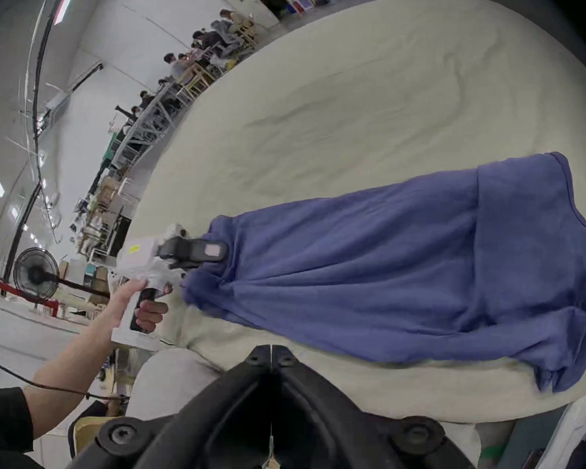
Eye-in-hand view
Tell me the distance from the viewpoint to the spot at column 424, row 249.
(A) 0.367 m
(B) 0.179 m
(B) 0.179 m
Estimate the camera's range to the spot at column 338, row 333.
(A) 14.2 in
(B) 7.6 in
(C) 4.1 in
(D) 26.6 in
(B) 7.6 in
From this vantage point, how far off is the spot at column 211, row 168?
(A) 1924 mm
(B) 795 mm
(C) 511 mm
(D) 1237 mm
(C) 511 mm
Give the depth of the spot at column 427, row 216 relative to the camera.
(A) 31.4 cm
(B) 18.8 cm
(B) 18.8 cm
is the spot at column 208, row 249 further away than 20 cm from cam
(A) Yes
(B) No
(A) Yes
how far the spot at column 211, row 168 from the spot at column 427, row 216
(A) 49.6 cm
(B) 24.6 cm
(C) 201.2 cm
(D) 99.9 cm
(A) 49.6 cm
